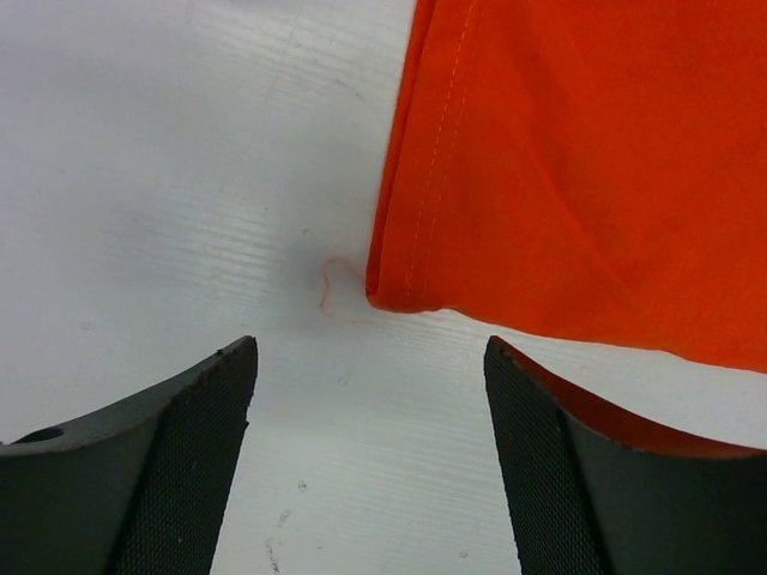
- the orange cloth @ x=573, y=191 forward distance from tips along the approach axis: 0.064 meters
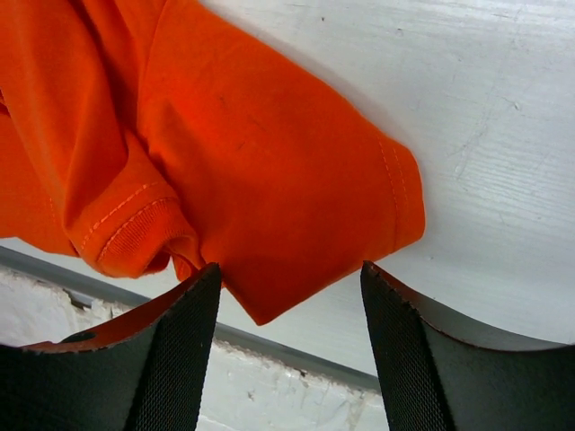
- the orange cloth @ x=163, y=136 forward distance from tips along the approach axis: 0.051 meters
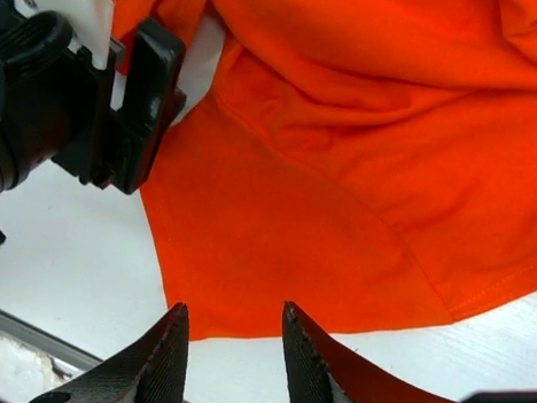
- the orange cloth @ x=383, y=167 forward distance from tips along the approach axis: 0.129 meters
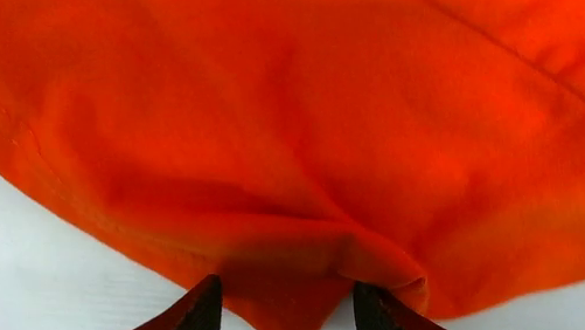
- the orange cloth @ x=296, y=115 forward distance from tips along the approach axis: 0.022 meters
